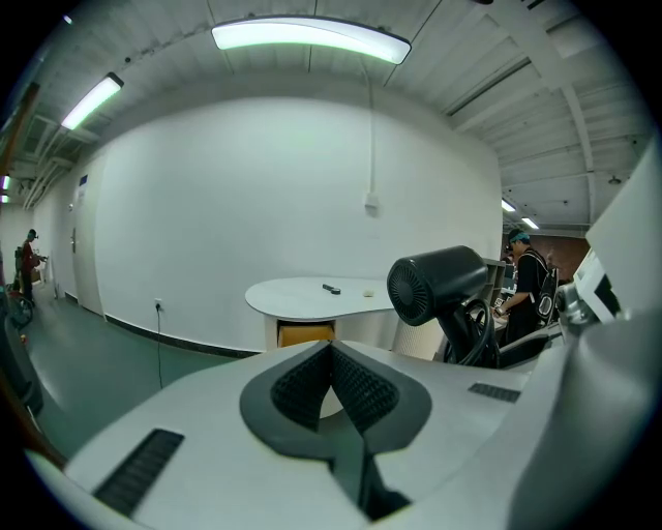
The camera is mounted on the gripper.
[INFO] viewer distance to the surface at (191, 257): 0.929 metres
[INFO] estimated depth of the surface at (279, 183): 0.978 metres
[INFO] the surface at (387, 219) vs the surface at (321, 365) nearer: the surface at (321, 365)
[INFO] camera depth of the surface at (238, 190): 0.936 metres
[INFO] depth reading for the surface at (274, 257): 1.029 metres
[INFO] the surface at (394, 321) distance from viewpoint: 1.221 metres
